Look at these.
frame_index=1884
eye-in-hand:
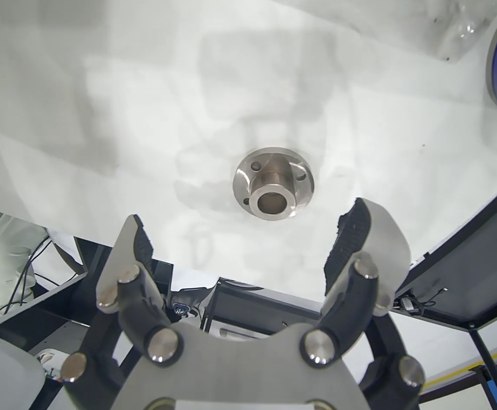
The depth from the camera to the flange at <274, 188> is 125 mm.
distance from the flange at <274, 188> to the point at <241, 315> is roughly 1474 mm
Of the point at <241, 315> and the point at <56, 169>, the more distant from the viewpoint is the point at <241, 315>.
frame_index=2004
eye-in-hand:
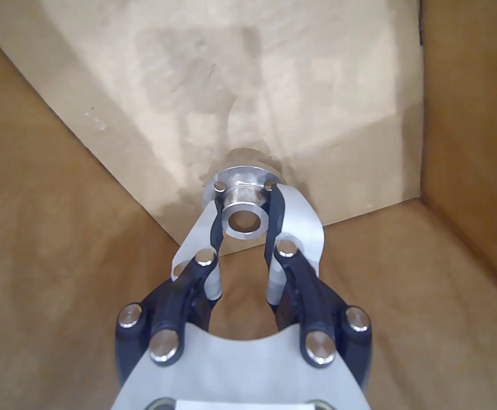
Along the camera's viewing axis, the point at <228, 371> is 52 mm out.
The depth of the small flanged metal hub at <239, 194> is 126 mm.
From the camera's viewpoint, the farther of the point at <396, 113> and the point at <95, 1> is the point at <396, 113>.
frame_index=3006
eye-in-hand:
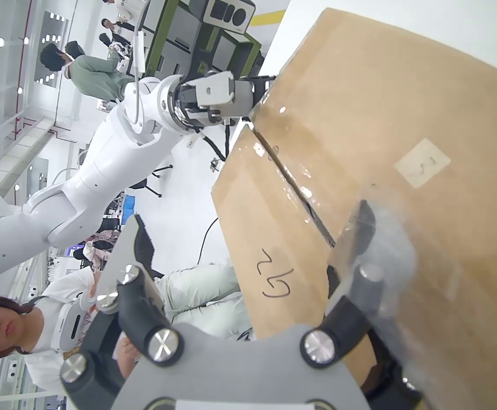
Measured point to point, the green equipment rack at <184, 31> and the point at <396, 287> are 1781 mm apart.
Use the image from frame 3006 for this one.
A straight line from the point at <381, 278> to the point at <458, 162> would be 68 mm long.
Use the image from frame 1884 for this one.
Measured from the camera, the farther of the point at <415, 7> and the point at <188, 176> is the point at <188, 176>.
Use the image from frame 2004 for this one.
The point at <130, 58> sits 109 mm from the camera.
